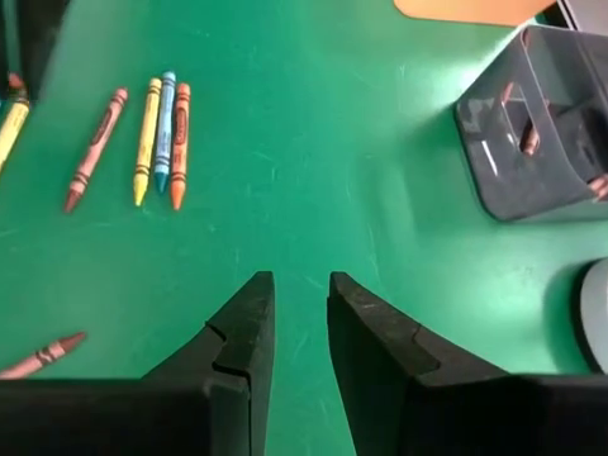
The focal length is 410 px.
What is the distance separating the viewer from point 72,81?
0.255 m

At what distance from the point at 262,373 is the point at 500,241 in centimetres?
32.4

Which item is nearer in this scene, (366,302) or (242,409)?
(242,409)

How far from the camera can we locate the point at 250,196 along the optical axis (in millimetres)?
277

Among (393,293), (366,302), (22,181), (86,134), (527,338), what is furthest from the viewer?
(527,338)

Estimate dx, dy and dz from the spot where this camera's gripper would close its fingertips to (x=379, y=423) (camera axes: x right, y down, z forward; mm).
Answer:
(12, 17, -35)

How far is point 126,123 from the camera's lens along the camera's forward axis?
0.260m

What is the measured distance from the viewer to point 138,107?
266mm

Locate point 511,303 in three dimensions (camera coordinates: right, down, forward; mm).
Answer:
(159, 58, 331)

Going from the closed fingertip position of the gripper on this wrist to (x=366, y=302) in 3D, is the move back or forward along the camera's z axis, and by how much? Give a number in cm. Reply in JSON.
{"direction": "back", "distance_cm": 2.1}

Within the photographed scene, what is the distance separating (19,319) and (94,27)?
0.201 meters

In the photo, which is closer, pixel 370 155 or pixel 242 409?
pixel 242 409

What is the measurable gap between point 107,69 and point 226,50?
0.089 meters

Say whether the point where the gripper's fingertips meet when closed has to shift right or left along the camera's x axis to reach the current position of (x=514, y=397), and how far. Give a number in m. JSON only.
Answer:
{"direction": "right", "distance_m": 0.019}

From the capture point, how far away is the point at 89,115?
25.2 centimetres

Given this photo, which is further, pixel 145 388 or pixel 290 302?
pixel 290 302

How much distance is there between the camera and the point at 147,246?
240 mm

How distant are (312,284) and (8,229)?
0.182m

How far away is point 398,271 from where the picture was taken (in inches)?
11.89

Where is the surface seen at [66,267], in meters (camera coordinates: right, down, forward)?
(-0.133, 0.022, 0.220)

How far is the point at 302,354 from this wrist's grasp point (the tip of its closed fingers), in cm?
15.8

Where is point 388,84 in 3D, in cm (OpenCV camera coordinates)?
(7.2, -12.4, 36.0)

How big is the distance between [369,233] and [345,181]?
4.2 cm

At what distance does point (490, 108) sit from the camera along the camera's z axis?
1.099ft

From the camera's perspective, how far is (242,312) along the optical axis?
0.080 m

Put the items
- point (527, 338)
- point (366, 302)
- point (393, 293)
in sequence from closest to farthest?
point (366, 302)
point (393, 293)
point (527, 338)
